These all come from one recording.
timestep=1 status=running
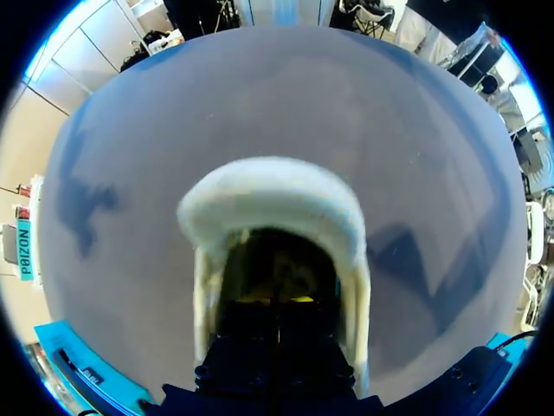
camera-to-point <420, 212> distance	14.3 cm
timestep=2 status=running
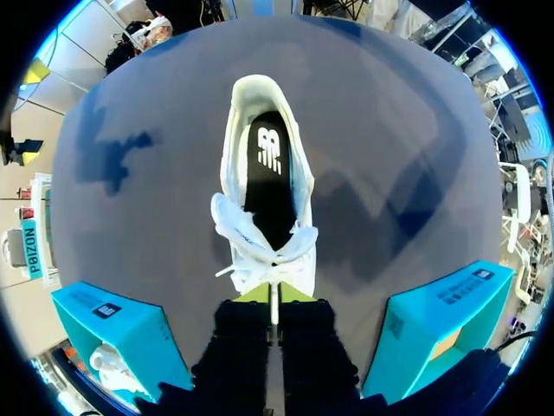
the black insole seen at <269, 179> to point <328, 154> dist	10.5 cm
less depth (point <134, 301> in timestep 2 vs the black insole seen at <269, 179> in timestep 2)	The black insole seen at <269, 179> in timestep 2
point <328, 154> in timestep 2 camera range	24.9 cm
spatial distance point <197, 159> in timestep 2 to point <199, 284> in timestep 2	19.5 cm
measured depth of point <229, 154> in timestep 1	16.2 cm
